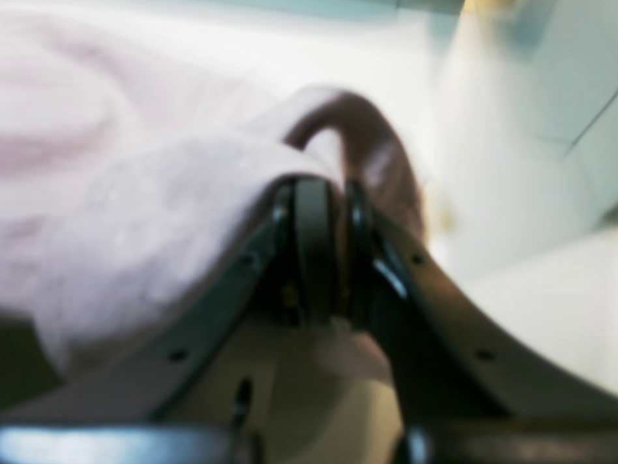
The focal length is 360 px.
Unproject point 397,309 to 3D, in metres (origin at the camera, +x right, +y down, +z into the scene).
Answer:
(0.020, 0.017, 0.077)

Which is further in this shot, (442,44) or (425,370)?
(442,44)

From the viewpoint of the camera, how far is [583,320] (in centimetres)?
26.5

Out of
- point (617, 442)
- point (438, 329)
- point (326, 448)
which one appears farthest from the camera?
point (326, 448)

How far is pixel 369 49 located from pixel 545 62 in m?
0.23

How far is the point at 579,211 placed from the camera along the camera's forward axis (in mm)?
332

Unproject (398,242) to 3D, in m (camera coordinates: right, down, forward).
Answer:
(0.022, 0.003, 0.087)

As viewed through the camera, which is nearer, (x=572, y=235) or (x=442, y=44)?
(x=572, y=235)

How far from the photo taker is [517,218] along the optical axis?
0.33 meters

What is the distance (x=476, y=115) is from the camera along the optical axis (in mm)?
418

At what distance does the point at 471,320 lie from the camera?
0.206ft

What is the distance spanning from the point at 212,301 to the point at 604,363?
30.4cm

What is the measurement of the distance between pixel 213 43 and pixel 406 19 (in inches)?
12.01

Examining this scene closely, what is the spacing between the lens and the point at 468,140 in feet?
1.28

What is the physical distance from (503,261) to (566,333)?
2.78 inches

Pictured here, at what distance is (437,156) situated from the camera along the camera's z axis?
373mm

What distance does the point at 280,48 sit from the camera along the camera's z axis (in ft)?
1.57

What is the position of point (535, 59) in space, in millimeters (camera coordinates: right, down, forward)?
(301, -229, 451)

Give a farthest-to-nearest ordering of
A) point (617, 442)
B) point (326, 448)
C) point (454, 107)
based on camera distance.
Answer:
point (454, 107) → point (326, 448) → point (617, 442)

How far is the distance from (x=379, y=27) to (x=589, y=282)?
452mm

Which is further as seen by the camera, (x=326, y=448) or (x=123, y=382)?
(x=326, y=448)

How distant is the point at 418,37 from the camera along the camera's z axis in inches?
20.66

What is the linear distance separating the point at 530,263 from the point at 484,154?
138 millimetres
